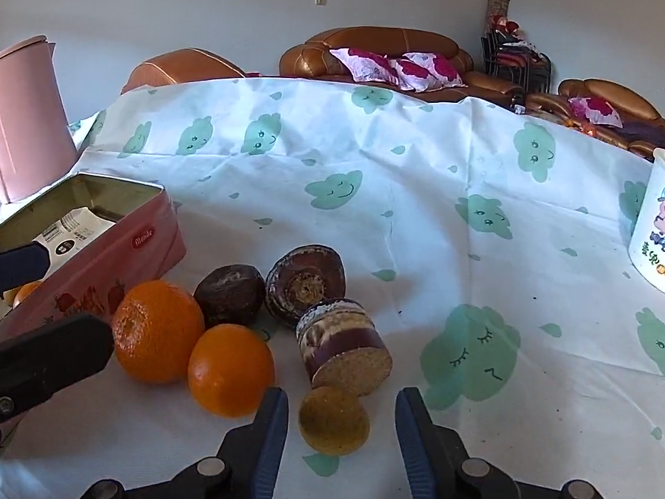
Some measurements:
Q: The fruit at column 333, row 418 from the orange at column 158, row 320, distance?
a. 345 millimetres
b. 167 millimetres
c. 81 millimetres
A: c. 81 millimetres
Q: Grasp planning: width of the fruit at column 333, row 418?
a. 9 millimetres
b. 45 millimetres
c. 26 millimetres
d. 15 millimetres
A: c. 26 millimetres
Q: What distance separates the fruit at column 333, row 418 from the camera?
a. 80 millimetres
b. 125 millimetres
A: b. 125 millimetres
